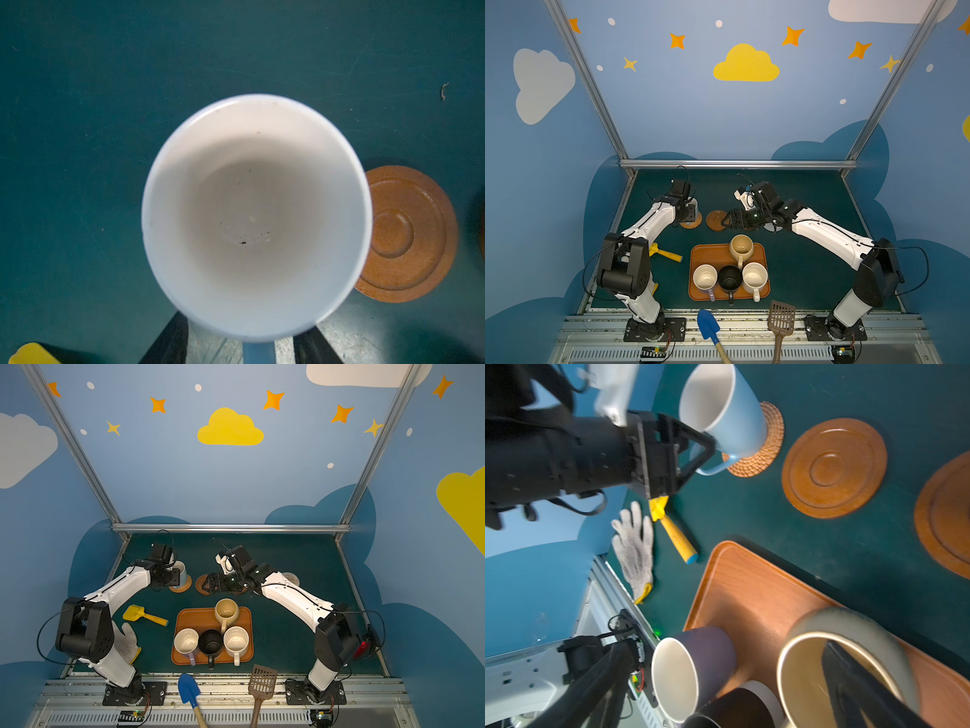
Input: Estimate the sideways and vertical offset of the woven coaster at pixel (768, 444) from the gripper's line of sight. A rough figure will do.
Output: right by 0.07m / up by 0.06m
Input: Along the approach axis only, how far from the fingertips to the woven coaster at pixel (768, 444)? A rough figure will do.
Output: ~0.26m
